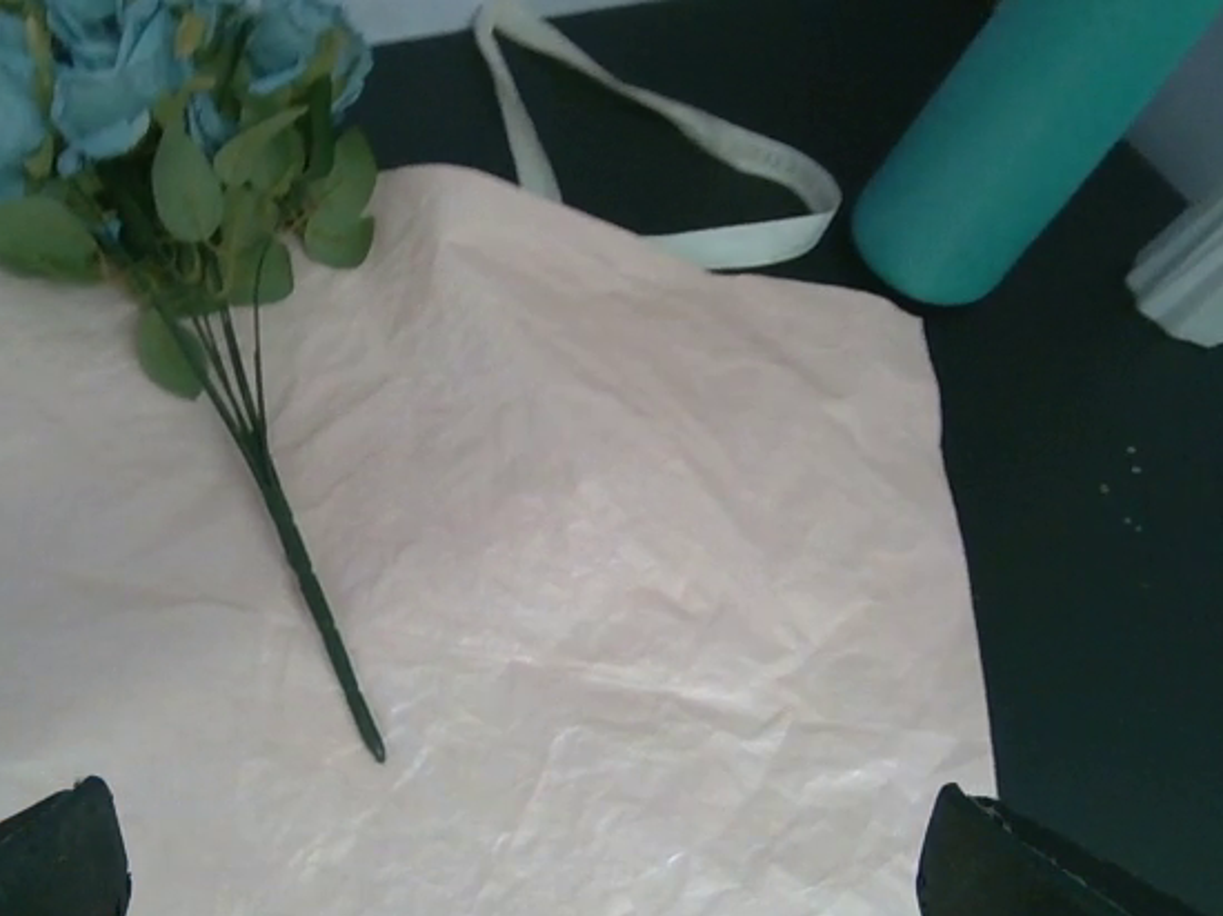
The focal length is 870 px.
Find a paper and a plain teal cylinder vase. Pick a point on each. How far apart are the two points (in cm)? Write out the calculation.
Paper: pixel (621, 499), depth ≈ 41.5 cm
Plain teal cylinder vase: pixel (1057, 76), depth ≈ 40.3 cm
Offset across the image ≈ 28.4 cm
Depth offset = 41.5 - 40.3 = 1.2 cm
Total distance = sqrt(offset across the image^2 + depth offset^2) = sqrt(28.4^2 + 1.2^2) = 28.4 cm
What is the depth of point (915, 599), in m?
0.426
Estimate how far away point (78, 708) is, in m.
0.338
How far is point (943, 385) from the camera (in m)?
0.499
